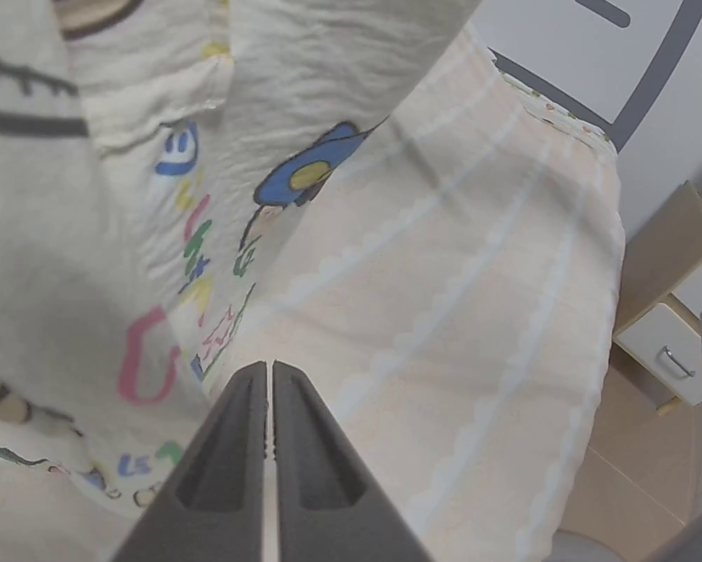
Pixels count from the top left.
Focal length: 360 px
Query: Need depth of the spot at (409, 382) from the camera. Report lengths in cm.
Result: 25.1 cm
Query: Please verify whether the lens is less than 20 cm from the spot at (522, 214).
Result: no
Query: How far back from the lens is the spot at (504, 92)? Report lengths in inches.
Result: 25.0 in
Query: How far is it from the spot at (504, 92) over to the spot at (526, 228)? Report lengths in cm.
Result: 38.4 cm
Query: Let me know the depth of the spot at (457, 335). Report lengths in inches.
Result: 11.4 in
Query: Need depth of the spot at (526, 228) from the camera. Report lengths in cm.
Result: 41.2 cm
